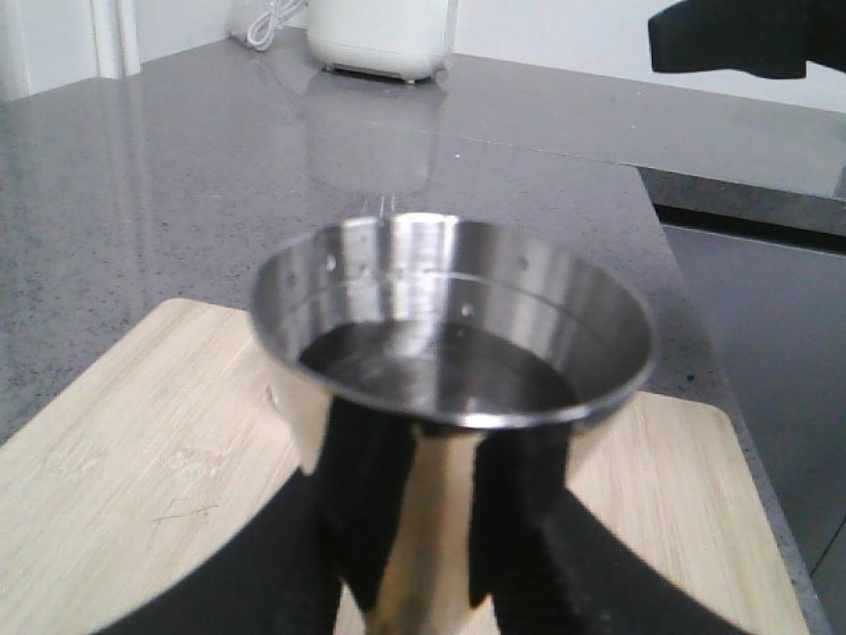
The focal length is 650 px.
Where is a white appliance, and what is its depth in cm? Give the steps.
Position in the image: (394, 39)
Endpoints: (308, 41), (452, 41)
Size in the image = 452 - 308 = 144 px
Real size ~ 20.8 cm
Depth = focal length * real size / size in the image = 650 * 20.8 / 144 = 93.9 cm
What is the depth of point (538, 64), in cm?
121.9
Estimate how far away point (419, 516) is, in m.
0.069
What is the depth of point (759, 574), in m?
0.224
